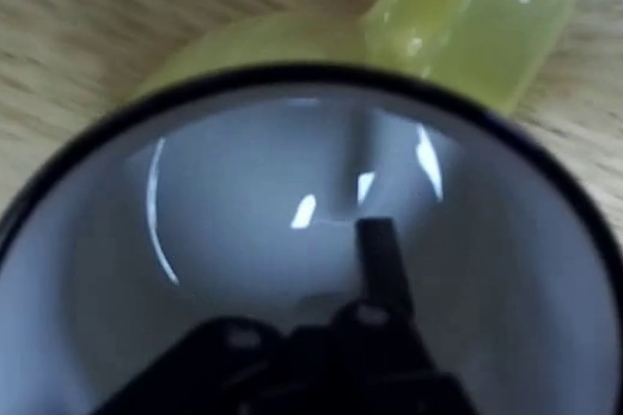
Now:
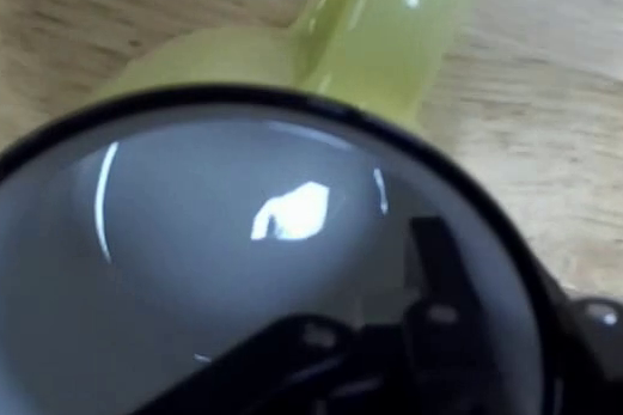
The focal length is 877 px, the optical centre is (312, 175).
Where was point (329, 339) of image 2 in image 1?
on the gripper
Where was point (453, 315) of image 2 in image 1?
on the gripper
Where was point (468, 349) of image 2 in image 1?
on the gripper
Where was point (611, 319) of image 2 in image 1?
on the gripper
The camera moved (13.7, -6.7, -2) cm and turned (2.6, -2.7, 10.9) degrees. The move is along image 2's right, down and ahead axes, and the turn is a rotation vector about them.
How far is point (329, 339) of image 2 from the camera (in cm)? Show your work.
Match in image 1: it moves with the camera, so can't triangulate
Depth by eye ≈ 11.9 cm
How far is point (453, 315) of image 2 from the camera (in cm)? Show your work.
Match in image 1: it moves with the camera, so can't triangulate
Depth by eye ≈ 12.7 cm
